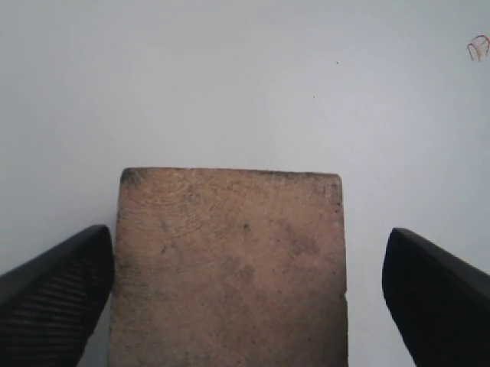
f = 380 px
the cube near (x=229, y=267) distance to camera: 0.13 m.
